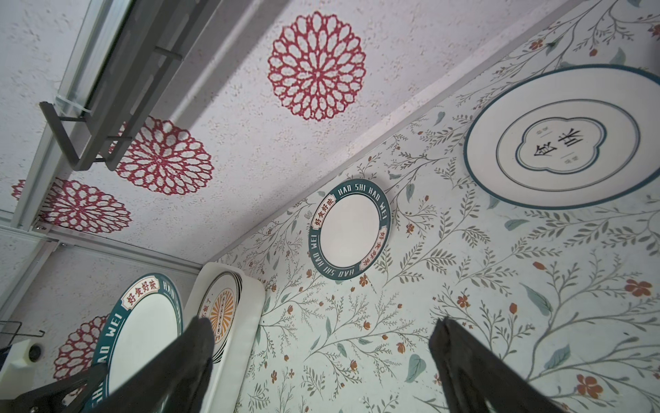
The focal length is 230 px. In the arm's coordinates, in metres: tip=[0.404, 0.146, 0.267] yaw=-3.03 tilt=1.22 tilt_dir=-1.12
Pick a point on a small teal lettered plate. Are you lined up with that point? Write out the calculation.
Small teal lettered plate: at (348, 234)
Spot straight below the gripper: (480, 358)
Error right in the picture ≈ -0.152 m
Error up in the picture ≈ 0.183 m
Picture right, in the arm's axes = (cos(yaw), sin(yaw)) = (cos(-3.03), sin(-3.03)) = (-0.994, -0.111)
Picture up, in the arm's axes = (-sin(yaw), cos(yaw)) = (0.111, -0.994)
Move = error right × picture right + error up × picture up = -0.152 × (-0.994, -0.111) + 0.183 × (0.111, -0.994) = (0.171, -0.165) m
New position = tip + move = (0.404, 0.146) + (0.171, -0.165) = (0.575, -0.019) m
Length of the move = √(0.171² + (-0.165)²) = 0.238 m
Lined up (within 0.02 m)? 0.238 ≥ 0.02, so no
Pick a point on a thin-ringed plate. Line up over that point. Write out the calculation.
Thin-ringed plate: at (564, 136)
Spot straight below the gripper: (480, 358)
Error right in the picture ≈ 0.162 m
Error up in the picture ≈ 0.199 m
Picture right, in the arm's axes = (cos(yaw), sin(yaw)) = (cos(-3.03), sin(-3.03)) = (-0.994, -0.111)
Picture up, in the arm's axes = (-sin(yaw), cos(yaw)) = (0.111, -0.994)
Move = error right × picture right + error up × picture up = 0.162 × (-0.994, -0.111) + 0.199 × (0.111, -0.994) = (-0.139, -0.216) m
New position = tip + move = (0.404, 0.146) + (-0.139, -0.216) = (0.265, -0.070) m
Length of the move = √((-0.139)² + (-0.216)²) = 0.257 m
Already lined up (within 0.02 m)? 0.257 ≥ 0.02, so no
